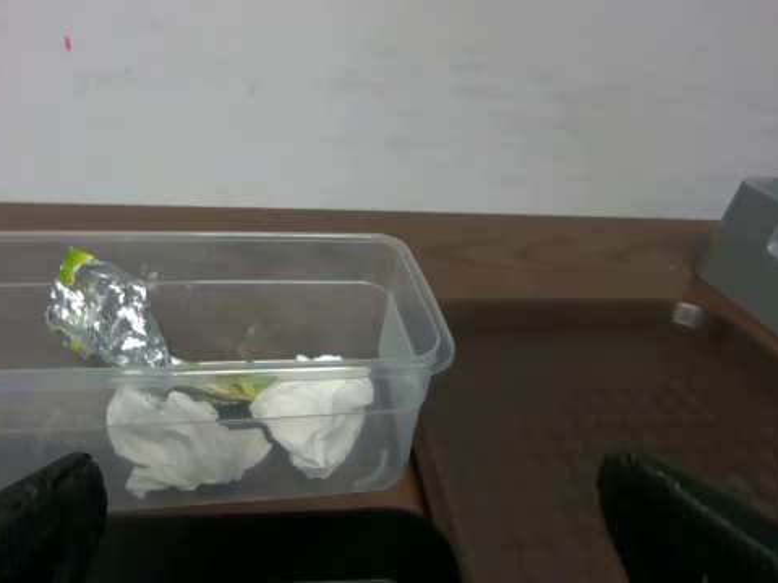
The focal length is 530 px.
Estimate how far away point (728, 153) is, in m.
0.634
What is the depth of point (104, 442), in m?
0.242
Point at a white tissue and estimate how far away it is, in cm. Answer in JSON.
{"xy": [318, 405], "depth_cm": 24.2}
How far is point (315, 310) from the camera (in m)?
0.357
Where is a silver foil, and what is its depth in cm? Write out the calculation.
Position in the image: (98, 310)
Opposite edges: (50, 294), (159, 330)
Size in pixels = sqrt((159 - 50)^2 + (330 - 294)^2) = 115 px
True size: about 6.1 cm
Depth = focal length * true size / size in pixels = 530 * 6.1 / 115 = 28.1 cm
